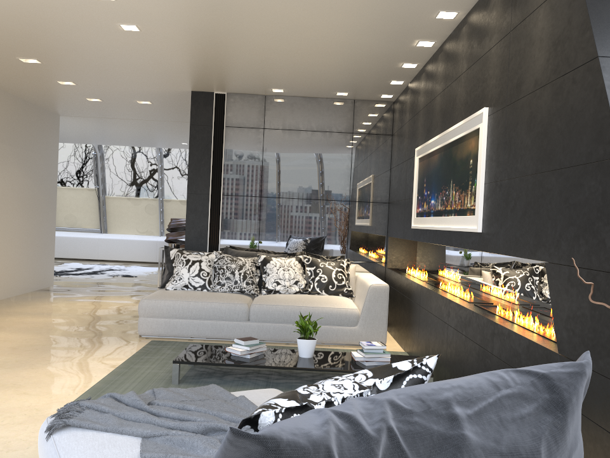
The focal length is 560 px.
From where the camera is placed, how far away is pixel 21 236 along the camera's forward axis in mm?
8428

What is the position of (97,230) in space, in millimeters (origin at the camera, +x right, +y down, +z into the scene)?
(-5582, 35, 15145)

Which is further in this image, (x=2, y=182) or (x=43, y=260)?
(x=43, y=260)

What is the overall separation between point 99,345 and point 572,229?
4529 millimetres

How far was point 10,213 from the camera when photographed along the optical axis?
26.5 ft

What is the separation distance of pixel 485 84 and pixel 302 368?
7.90 ft

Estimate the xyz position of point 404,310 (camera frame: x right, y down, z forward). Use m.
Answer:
(1.06, 0.87, 5.95)

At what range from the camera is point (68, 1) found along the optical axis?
14.3 feet

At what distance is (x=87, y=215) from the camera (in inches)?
595

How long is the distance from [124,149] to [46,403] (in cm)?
1169

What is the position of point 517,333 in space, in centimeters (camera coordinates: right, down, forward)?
(113, 56, 298)

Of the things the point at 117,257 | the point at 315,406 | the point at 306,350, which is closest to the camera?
the point at 315,406

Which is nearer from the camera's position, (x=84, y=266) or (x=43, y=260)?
(x=43, y=260)

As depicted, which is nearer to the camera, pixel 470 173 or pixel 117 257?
pixel 470 173

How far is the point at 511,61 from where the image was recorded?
3260 mm

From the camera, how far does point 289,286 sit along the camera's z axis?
646cm

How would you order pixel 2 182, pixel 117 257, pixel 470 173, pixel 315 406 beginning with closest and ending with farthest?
pixel 315 406
pixel 470 173
pixel 2 182
pixel 117 257

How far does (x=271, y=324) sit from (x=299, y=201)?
1948 millimetres

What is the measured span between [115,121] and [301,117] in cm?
426

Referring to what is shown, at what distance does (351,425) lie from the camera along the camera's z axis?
1.05 m

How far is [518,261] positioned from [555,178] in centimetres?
142

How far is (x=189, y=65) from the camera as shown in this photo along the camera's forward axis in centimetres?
600

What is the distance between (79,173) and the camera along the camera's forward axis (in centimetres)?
1485
